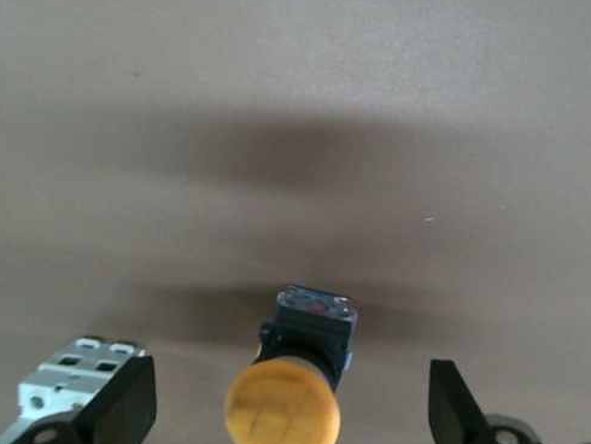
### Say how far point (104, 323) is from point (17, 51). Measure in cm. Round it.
13

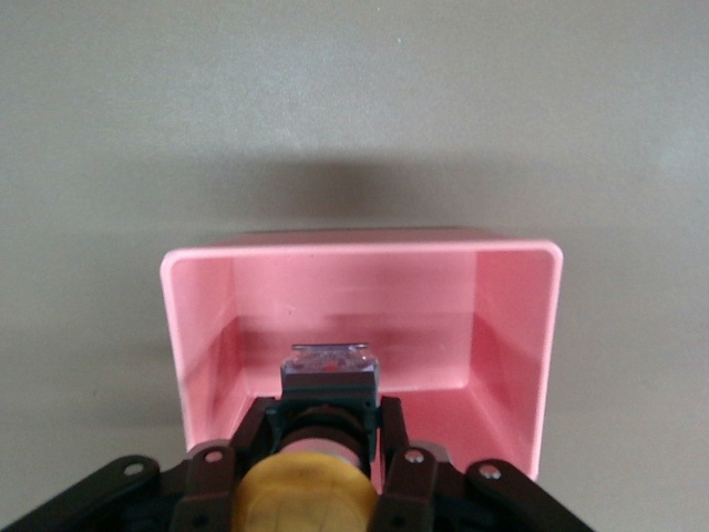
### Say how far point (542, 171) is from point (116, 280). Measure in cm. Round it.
23

